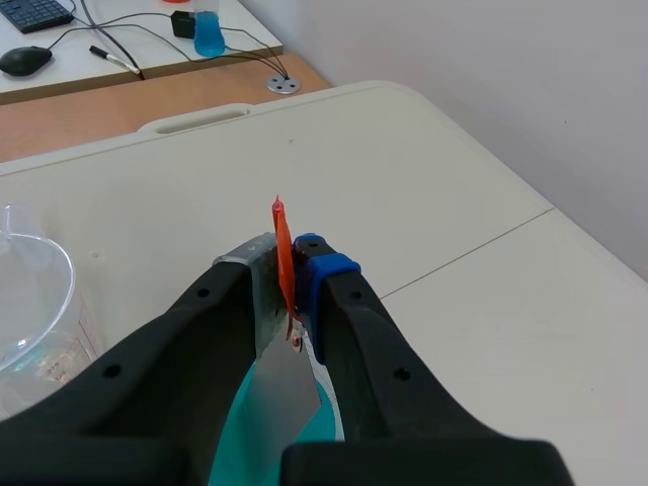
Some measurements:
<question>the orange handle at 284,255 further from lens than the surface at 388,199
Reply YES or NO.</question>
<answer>NO.</answer>
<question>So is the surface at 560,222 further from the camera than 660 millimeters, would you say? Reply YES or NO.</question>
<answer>NO.</answer>
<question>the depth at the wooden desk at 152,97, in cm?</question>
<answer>77.5</answer>
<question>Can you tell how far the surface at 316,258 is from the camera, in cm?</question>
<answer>10.6</answer>
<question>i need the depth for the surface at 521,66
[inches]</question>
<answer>20.6</answer>
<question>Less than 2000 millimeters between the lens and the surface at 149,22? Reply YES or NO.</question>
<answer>YES.</answer>
